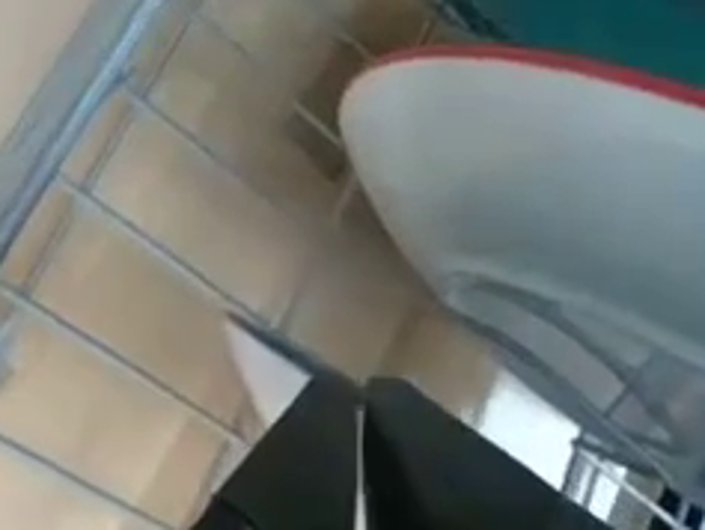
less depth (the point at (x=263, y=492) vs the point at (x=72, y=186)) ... the point at (x=263, y=492)
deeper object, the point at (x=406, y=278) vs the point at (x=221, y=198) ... the point at (x=406, y=278)
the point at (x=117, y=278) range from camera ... 236 mm
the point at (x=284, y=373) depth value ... 244 mm
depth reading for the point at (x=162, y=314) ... 243 mm
